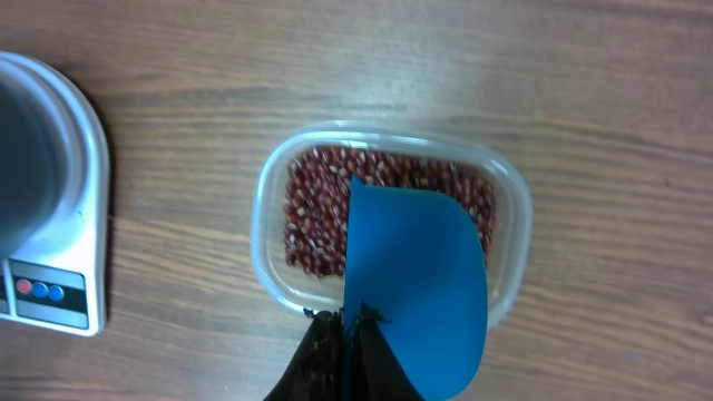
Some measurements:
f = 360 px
Input: Could you figure out which of pixel (372, 285) and pixel (173, 135) is farther away?
A: pixel (173, 135)
B: pixel (372, 285)
Output: A: pixel (173, 135)
Input: Pixel (45, 358) is how far from the camera?
A: 332 millimetres
B: 515 millimetres
Output: A: 332 millimetres
Input: Tell me how far into the scene pixel (121, 166) sits, measured from the camera.
A: 143 millimetres
B: 297 millimetres
Output: B: 297 millimetres
Input: In terms of depth, which comes first from the camera: pixel (90, 344) or pixel (548, 182)?
A: pixel (548, 182)
B: pixel (90, 344)
Output: A: pixel (548, 182)
Input: Pixel (45, 358) to pixel (173, 135), how far?
A: 248 millimetres
B: 407 millimetres
C: 667 millimetres
D: 1094 millimetres
Output: A: 248 millimetres
Input: Checking: how far is pixel (535, 338) from my camera right now?
A: 283 millimetres
B: 146 millimetres
C: 76 millimetres
D: 546 millimetres
Output: A: 283 millimetres
